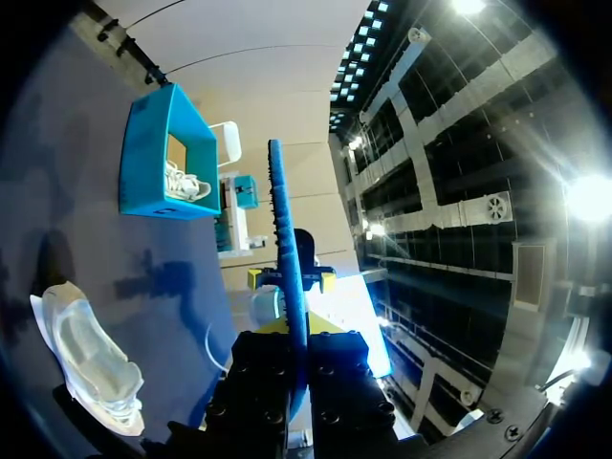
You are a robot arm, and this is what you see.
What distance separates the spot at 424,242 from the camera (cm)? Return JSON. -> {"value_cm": 466.2}
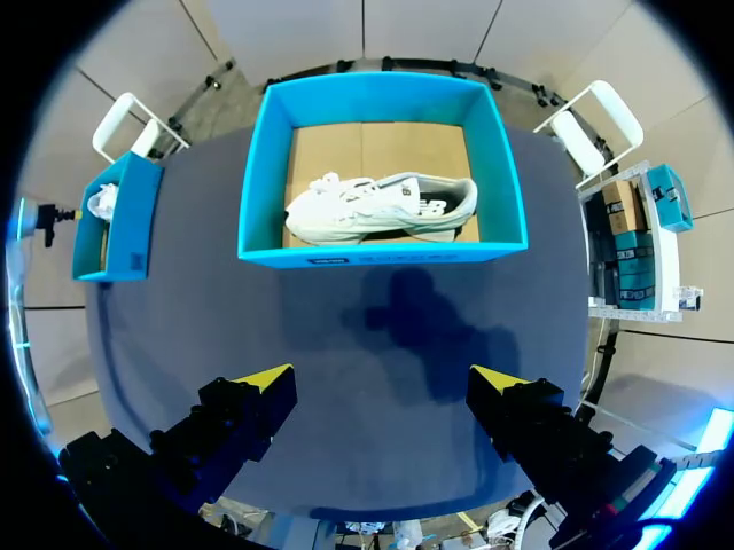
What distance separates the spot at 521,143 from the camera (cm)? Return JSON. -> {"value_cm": 43.0}
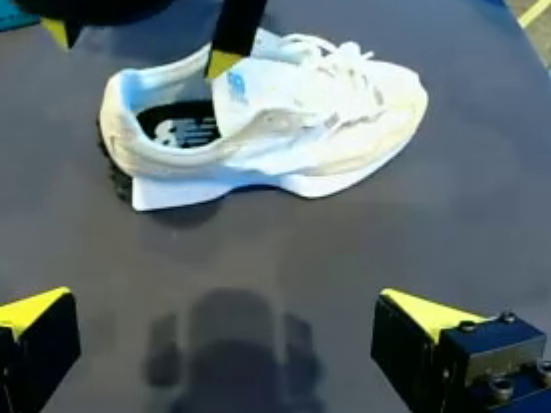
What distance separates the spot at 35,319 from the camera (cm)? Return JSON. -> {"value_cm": 8.4}
